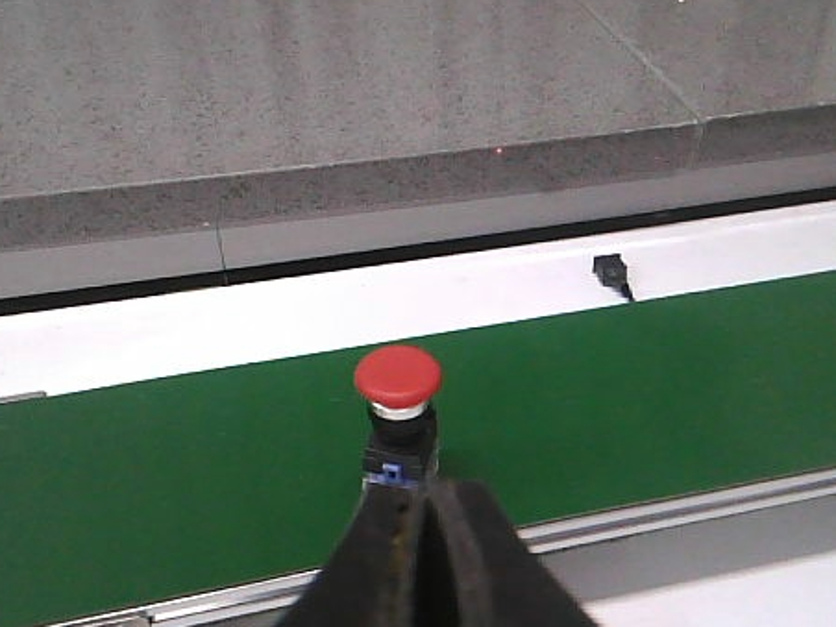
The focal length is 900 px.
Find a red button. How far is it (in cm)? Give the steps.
Position in the image: (400, 376)
Edge pixels: (354, 376), (441, 376)
Size in pixels = 441 - 354 = 87 px
True size ≈ 3.9 cm
Depth = focal length * true size / size in pixels = 900 * 3.9 / 87 = 40.3 cm
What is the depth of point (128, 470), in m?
0.46
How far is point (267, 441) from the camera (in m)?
0.47
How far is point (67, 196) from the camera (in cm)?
62.0
